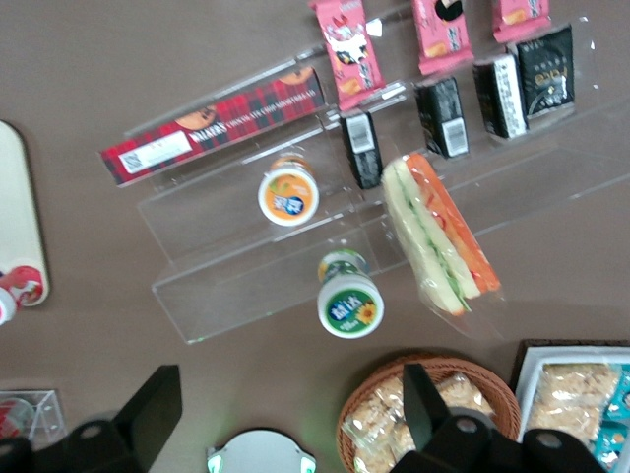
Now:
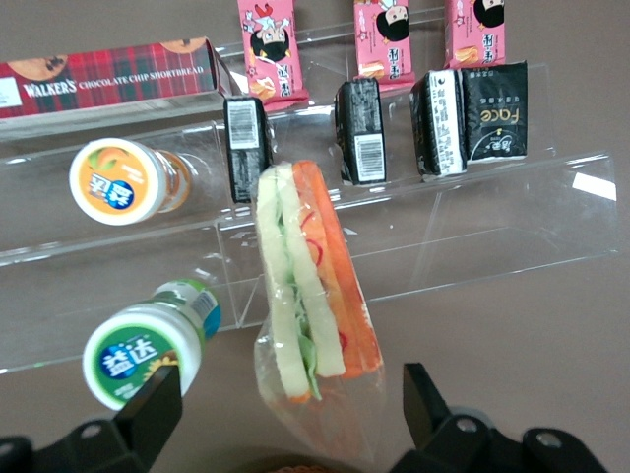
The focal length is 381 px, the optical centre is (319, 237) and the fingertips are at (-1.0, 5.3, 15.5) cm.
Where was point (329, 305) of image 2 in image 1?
[459, 255]
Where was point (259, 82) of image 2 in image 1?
[347, 82]
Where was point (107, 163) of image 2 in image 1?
[282, 186]
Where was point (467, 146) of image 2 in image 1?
[525, 106]
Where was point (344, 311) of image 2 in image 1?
[469, 257]
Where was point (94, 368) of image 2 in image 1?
[326, 316]
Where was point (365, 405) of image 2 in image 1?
[493, 310]
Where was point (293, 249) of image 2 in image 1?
[426, 223]
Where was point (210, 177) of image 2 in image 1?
[326, 168]
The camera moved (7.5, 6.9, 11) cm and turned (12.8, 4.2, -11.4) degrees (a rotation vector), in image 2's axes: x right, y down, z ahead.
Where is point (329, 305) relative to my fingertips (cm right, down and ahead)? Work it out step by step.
Same point in image 1: (459, 255)
Lens distortion: small
With the camera's turn undone = (459, 255) rotated by (-12.8, -4.2, 11.4) degrees = (419, 366)
Shift in x = 419 - 329 = 90 px
Pixels from centre = 419 - 319 = 100 px
Depth = (focal length * move right - pixels from centre * move ahead) / shift = (381 * 7.5 - 100 * 11) / 90 = (2857.5 - 1100) / 90 = 1757.5 / 90 = 19.5 cm
Right of the camera = (x - centre x) * depth / focal length = (329 - 319) * 19.5 / 381 = 0.5 cm
Down from the camera = (y - centre y) * depth / focal length = (305 - 237) * 19.5 / 381 = 3.5 cm
From the fingertips = (right, down, depth) - fingertips = (0.5, 3.5, 19.5) - (-1.0, 5.3, 15.5) = (1.5, -1.8, 4.0) cm
Between the fingers? no
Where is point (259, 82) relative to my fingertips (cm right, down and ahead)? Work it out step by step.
Same point in image 1: (347, 82)
Lens distortion: small
With the camera's turn undone = (347, 82) rotated by (-12.8, -4.2, 11.4) degrees = (338, 180)
Shift in y = 180 - 82 = 98 px
Pixels from centre = 180 - 237 = -57 px
Depth = (focal length * move down - pixels from centre * move ahead) / shift = (381 * 6.9 - (-57) * 11) / 98 = (2628.9 - (-627)) / 98 = 3255.9 / 98 = 33.2 cm
Right of the camera = (x - centre x) * depth / focal length = (259 - 319) * 33.2 / 381 = -5.2 cm
Down from the camera = (y - centre y) * depth / focal length = (82 - 237) * 33.2 / 381 = -13.5 cm
From the fingertips = (right, down, depth) - fingertips = (-5.2, -13.5, 33.2) - (-1.0, 5.3, 15.5) = (-4.2, -18.8, 17.7) cm
Between the fingers? no
